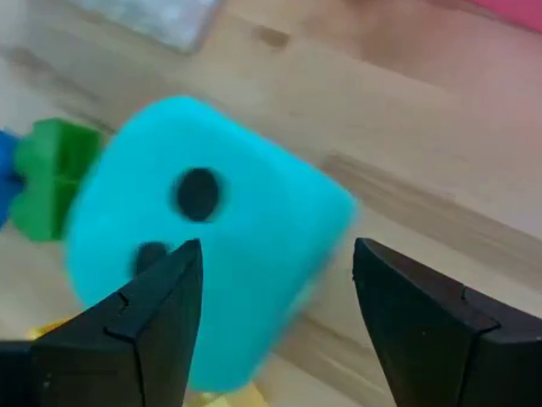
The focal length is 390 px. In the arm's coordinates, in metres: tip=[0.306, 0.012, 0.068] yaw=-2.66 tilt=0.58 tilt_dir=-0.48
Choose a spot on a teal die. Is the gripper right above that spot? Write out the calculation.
Teal die: pixel (191, 179)
Going straight down, the gripper lands at: (288, 262)
Offset right in the image ≈ -0.030 m
Offset up in the image ≈ 0.025 m
Image right, in the arm's axes = (cos(yaw), sin(yaw)) = (cos(-2.66), sin(-2.66)) = (-0.886, -0.463)
Image up, in the arm's axes = (-sin(yaw), cos(yaw)) = (0.463, -0.886)
Move = offset right × image right + offset up × image up = -0.030 × (-0.886, -0.463) + 0.025 × (0.463, -0.886) = (0.038, -0.008) m
New position = tip + move = (0.306, 0.012) + (0.038, -0.008) = (0.344, 0.004) m
Distance to move = √(0.038² + (-0.008)²) = 0.039 m
Lined up (within 0.02 m)? 0.039 ≥ 0.02, so no
